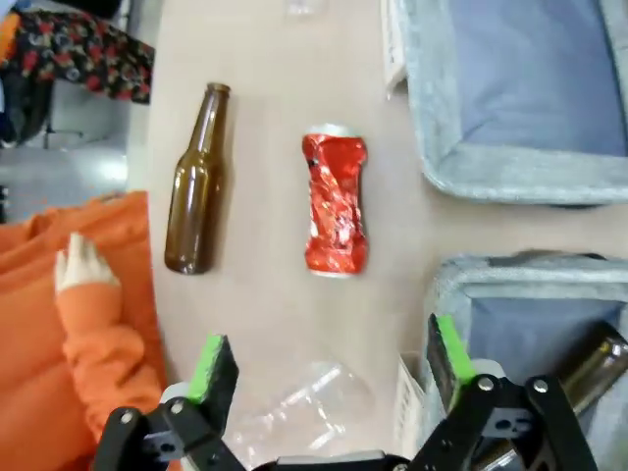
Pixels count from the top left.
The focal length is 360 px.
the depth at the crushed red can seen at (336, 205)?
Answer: 28.4 centimeters
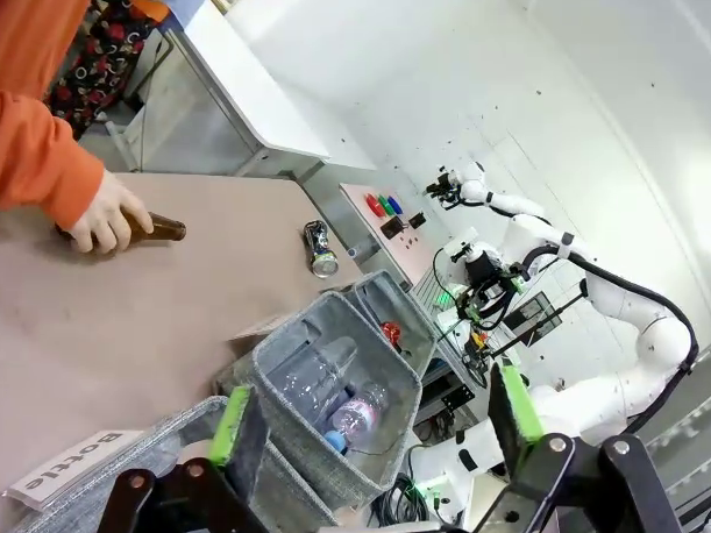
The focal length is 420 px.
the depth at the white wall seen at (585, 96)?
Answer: 282.1 centimeters
